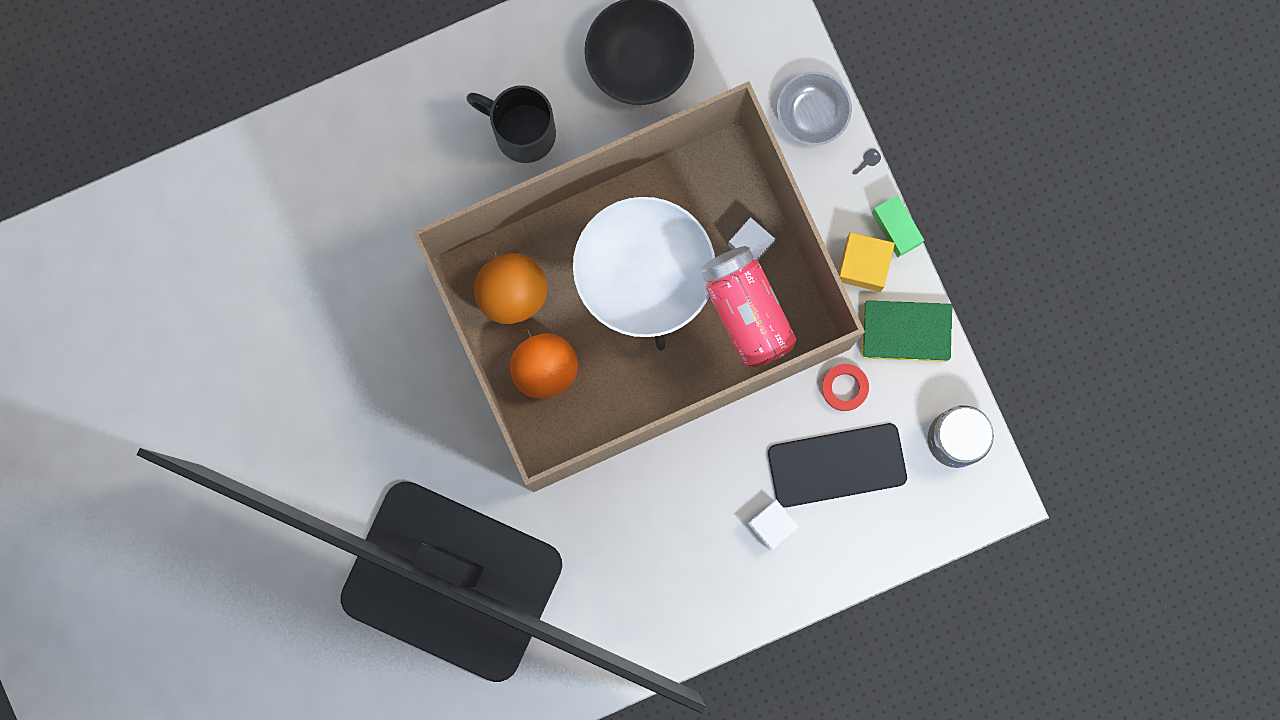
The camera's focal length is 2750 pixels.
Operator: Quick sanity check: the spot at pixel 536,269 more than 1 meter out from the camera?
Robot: yes
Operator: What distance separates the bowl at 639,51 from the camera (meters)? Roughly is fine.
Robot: 3.2 meters
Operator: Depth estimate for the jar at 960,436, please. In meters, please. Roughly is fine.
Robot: 3.1 meters
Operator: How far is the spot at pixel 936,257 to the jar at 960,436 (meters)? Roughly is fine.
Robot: 1.0 meters
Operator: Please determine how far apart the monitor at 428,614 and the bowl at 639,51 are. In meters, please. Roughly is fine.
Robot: 0.7 meters
